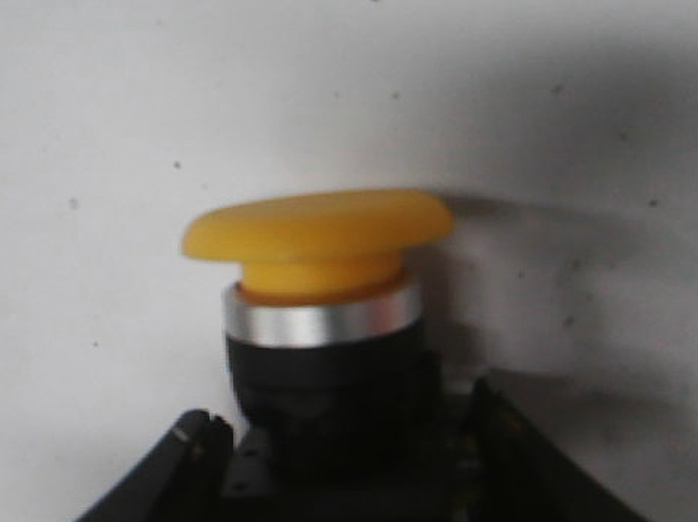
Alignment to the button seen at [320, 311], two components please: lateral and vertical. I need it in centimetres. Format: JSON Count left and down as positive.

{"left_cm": 0, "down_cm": -3}

